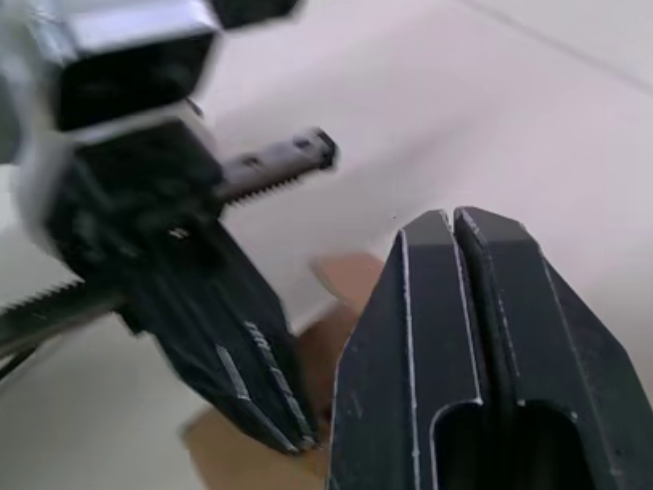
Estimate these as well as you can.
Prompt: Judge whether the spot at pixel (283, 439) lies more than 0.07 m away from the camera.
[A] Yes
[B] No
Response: A

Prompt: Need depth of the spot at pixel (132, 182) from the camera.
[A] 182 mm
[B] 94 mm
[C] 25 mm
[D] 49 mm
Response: A

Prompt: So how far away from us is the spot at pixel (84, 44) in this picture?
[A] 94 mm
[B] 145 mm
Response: B

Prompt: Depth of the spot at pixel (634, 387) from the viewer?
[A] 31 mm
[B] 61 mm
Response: B

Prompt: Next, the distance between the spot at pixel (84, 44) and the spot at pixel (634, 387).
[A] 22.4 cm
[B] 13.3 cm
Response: B

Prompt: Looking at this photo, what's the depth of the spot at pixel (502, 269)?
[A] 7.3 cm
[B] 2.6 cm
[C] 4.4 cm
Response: A

